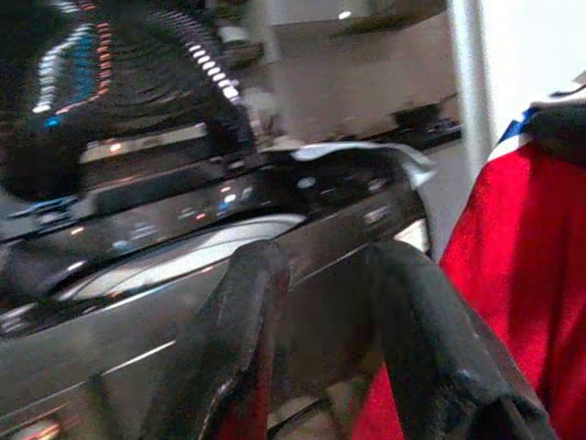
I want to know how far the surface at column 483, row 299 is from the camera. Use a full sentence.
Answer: The surface at column 483, row 299 sits 18.6 centimetres from the camera.
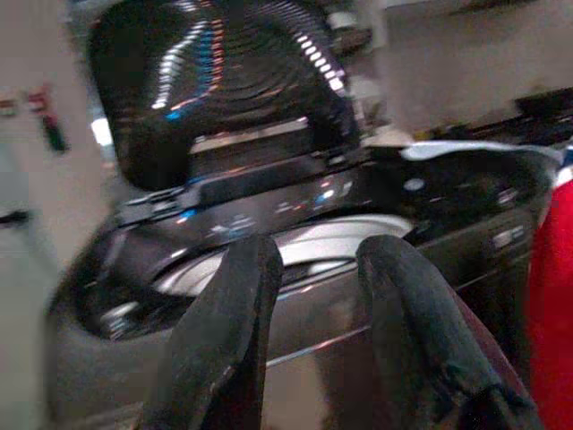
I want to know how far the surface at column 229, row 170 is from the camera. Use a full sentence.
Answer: The surface at column 229, row 170 sits 64.8 centimetres from the camera.
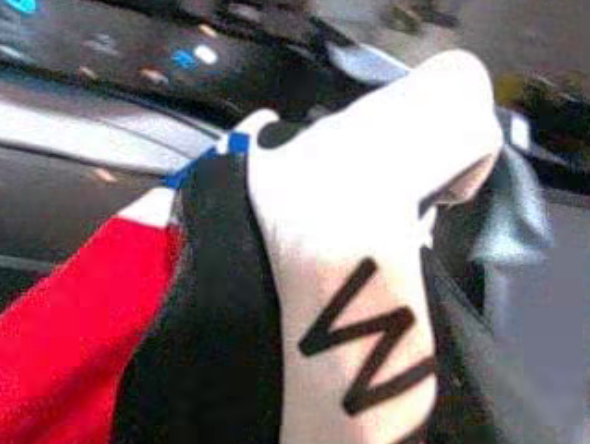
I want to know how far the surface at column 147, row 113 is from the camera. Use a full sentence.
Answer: The surface at column 147, row 113 sits 67.2 centimetres from the camera.
